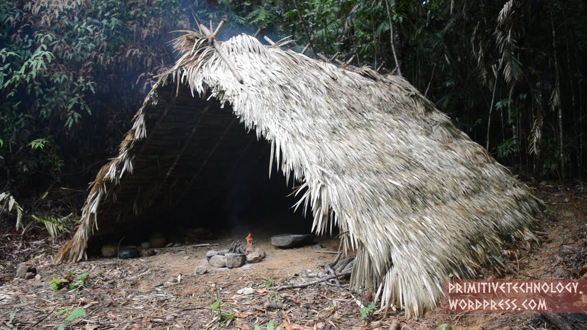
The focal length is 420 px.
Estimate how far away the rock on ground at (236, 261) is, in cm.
374.0
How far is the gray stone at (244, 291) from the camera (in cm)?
308.8
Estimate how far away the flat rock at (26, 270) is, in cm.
373.6
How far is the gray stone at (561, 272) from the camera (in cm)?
317.6
